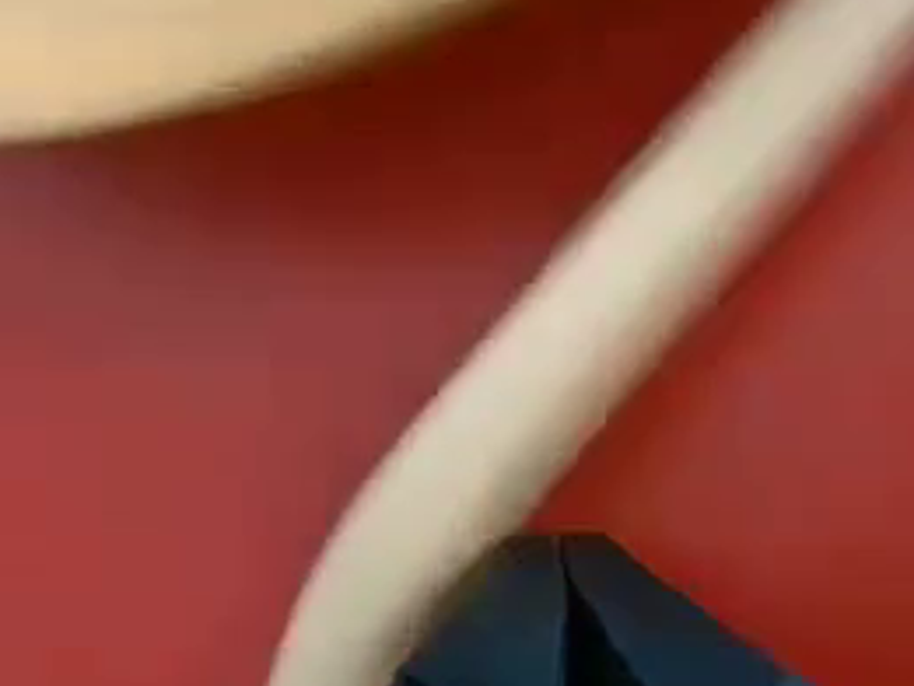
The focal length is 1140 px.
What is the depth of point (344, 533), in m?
0.121
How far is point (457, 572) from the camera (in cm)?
11.7
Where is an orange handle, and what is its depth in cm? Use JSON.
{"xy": [684, 246], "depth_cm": 11.1}
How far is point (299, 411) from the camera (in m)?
0.133
